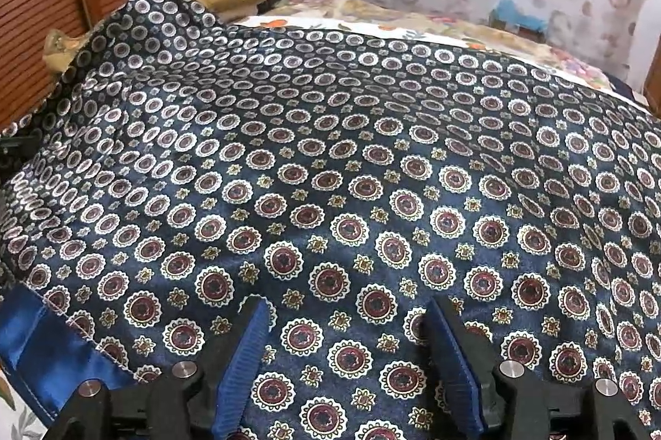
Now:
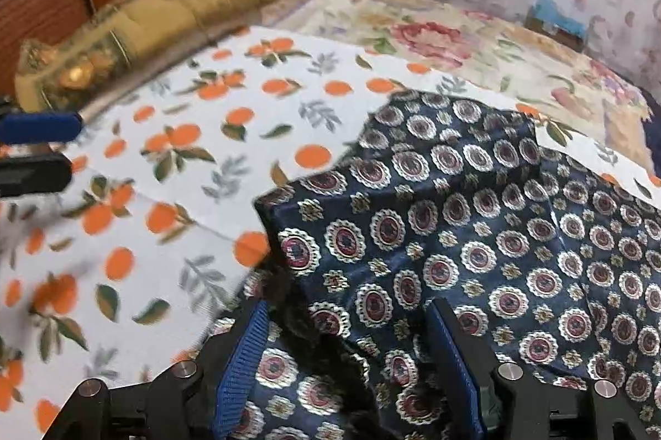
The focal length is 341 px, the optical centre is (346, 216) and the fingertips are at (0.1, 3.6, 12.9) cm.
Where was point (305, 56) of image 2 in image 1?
[299, 29]
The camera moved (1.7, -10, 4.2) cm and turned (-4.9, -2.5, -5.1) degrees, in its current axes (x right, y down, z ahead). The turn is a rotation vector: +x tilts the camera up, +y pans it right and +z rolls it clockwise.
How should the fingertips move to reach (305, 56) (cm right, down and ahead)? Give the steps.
Match in image 1: (299, 29)
Lens distortion: too large to triangulate
Estimated depth: about 28.1 cm
Right of the camera: about -3.7 cm
Down from the camera: about -14.4 cm
From the fingertips = (right, down, depth) - fingertips = (-3.7, -14.4, 28.1) - (0.1, 3.6, 12.9) = (-3.8, -18.0, 15.2) cm
Between the fingers? no
